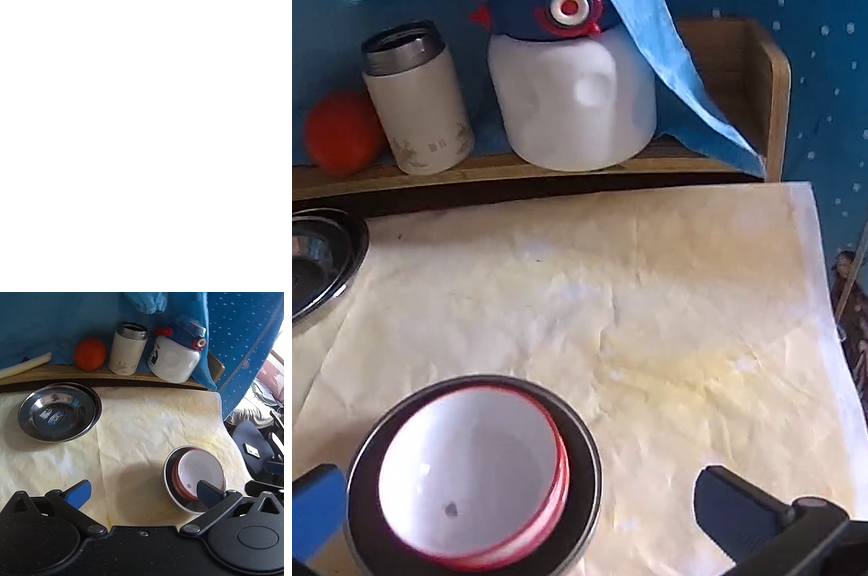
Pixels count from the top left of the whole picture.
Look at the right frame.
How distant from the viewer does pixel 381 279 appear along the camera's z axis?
40.8 centimetres

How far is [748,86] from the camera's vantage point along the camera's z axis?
0.400m

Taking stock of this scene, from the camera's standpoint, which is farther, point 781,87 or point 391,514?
point 781,87

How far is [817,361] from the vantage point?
0.311m

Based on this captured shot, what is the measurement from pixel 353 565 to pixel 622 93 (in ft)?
1.045

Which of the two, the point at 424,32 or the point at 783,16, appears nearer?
the point at 424,32

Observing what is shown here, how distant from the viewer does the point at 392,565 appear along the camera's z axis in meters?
0.197

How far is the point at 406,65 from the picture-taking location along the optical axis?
328 mm

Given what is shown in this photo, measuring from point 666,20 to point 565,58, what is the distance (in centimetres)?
8.1

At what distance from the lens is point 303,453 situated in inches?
11.61

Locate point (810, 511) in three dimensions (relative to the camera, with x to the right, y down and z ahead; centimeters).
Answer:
(4.3, 3.9, 8.5)

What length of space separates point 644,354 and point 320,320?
245 millimetres

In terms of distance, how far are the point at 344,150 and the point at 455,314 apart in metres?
0.161

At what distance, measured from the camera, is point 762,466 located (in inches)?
10.44

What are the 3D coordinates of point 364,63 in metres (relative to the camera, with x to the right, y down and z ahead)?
(-0.144, -0.160, 0.332)

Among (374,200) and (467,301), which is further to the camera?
(374,200)

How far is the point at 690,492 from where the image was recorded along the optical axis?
10.26 inches
